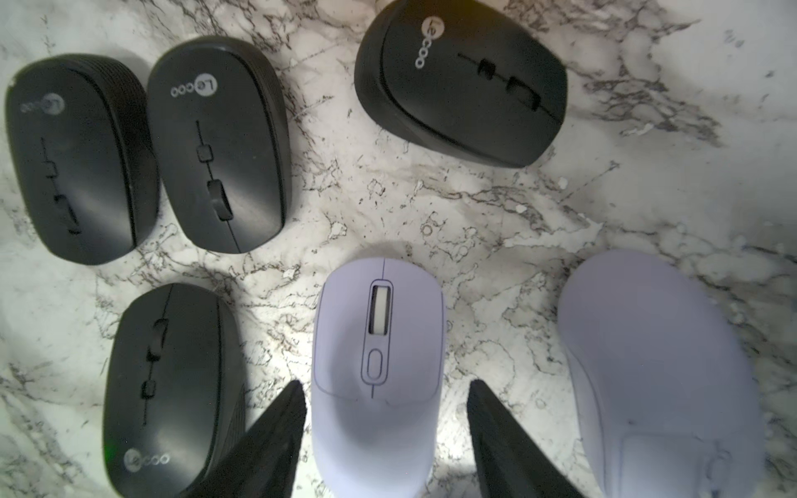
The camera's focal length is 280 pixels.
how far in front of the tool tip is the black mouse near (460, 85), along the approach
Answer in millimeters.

69

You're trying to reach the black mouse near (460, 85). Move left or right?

right

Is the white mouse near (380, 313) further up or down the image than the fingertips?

up

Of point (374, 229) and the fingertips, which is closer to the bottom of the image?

the fingertips

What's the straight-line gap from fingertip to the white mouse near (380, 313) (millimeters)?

31

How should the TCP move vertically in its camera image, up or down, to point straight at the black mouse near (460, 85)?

up

